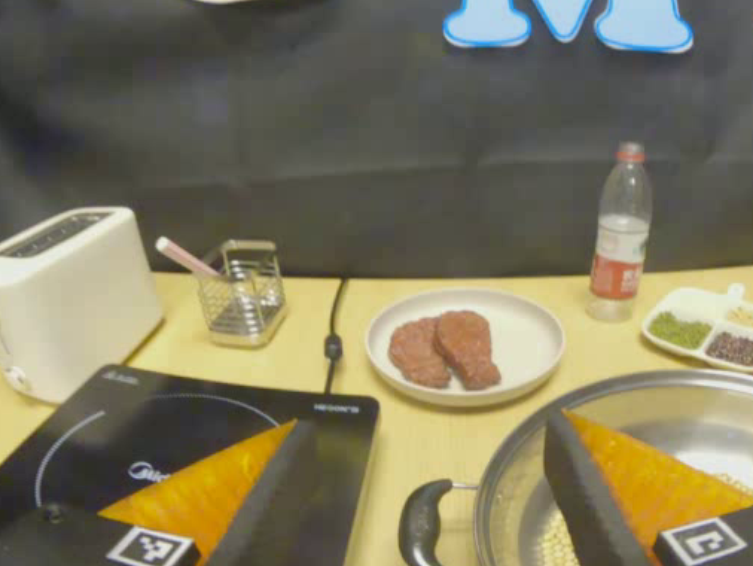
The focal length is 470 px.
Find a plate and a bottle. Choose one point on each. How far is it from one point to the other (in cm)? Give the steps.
Plate: pixel (527, 332), depth ≈ 53.6 cm
Bottle: pixel (627, 206), depth ≈ 51.9 cm
Offset in the image plane ≈ 20.5 cm
Depth offset = 53.6 - 51.9 = 1.7 cm
Total distance = √(offset in the image plane² + depth offset²) = √(20.5² + 1.7²) = 20.6 cm
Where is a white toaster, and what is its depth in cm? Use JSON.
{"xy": [57, 288], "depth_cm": 38.1}
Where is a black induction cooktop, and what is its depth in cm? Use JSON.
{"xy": [143, 422], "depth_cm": 32.0}
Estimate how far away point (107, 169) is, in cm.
66.4
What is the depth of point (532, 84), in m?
0.628
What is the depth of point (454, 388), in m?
0.451
